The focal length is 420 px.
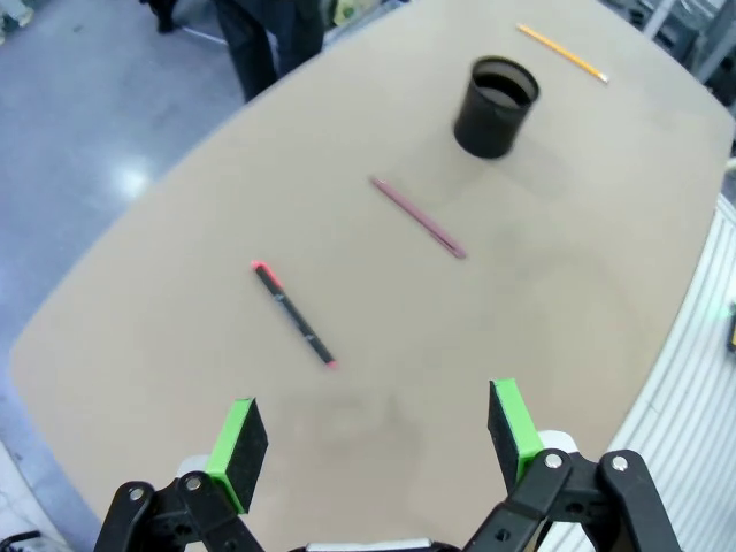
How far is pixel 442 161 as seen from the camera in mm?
490

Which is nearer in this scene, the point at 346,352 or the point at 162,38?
the point at 346,352

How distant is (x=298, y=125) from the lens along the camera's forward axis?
49.8 centimetres

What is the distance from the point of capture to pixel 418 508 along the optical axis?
37.1cm

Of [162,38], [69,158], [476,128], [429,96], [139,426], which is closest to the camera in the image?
[139,426]

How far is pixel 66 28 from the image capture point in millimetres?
1862

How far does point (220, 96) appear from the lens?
1659 mm

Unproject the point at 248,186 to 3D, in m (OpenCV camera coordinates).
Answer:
(-0.144, -0.117, 0.470)

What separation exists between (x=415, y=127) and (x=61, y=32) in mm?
2917

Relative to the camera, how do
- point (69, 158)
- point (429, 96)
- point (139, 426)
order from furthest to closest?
point (69, 158) > point (429, 96) > point (139, 426)

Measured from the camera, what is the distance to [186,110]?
163.3 centimetres

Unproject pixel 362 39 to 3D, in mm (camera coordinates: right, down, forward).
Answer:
(-12, -369, 552)

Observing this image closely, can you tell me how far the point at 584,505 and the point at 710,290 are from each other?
2.563 feet

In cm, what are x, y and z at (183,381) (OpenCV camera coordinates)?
(-19.6, 10.0, 40.1)

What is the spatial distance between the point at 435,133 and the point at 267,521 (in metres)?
0.487

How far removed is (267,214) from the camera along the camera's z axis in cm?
46.0

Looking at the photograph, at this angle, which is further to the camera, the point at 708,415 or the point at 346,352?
the point at 708,415

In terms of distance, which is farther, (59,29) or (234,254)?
(59,29)

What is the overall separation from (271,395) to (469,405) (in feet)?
0.657

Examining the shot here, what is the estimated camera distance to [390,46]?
1.803 feet

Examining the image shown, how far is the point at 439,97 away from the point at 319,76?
169mm

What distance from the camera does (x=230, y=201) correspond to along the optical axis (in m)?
0.463
